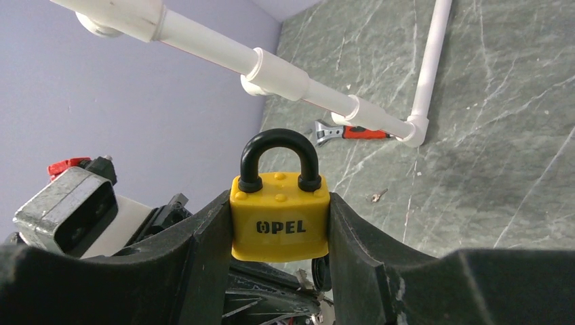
> Give me the depth of the surface at (83, 131). Measure in m.
0.639 m
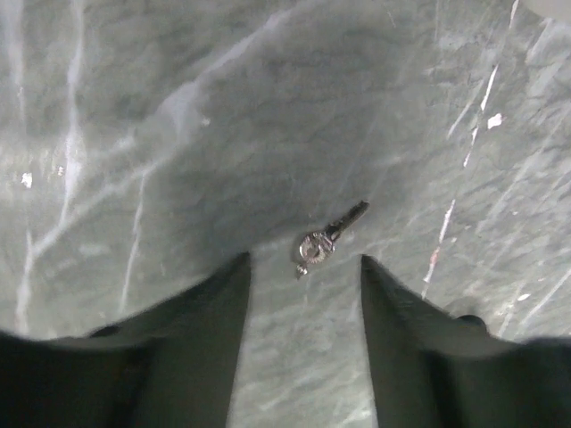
> Give me the depth of the surface at (351, 228). Measure in m.
0.160 m
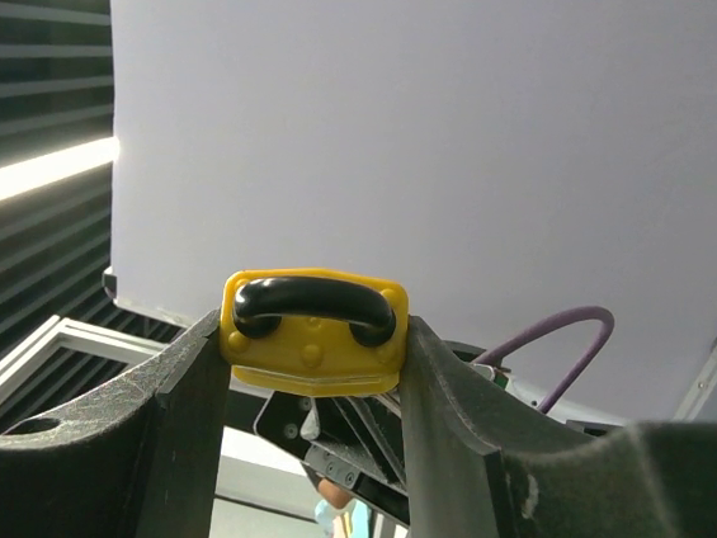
> Give me the depth of the surface at (36, 349). Measure in m.
0.791 m
